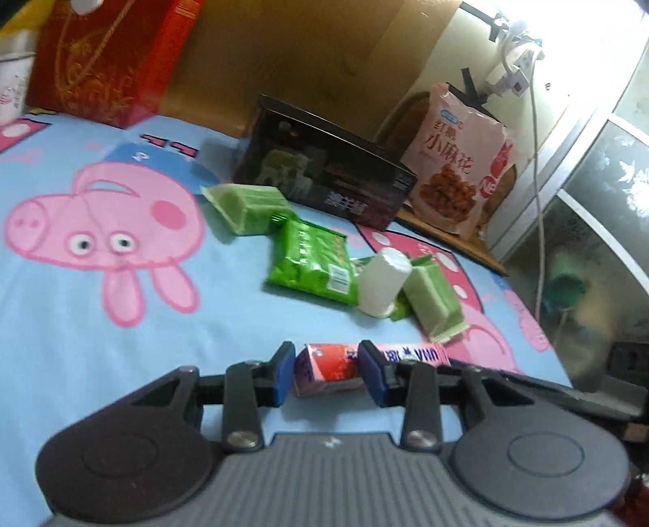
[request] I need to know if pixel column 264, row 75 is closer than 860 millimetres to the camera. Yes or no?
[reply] yes
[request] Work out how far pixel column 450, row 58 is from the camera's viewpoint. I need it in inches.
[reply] 15.7 inches
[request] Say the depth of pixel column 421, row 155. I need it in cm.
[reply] 45.1 centimetres
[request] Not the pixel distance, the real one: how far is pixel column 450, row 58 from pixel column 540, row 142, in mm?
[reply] 343 millimetres
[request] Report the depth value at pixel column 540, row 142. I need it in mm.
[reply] 553 millimetres
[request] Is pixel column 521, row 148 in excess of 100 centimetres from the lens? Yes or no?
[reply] no
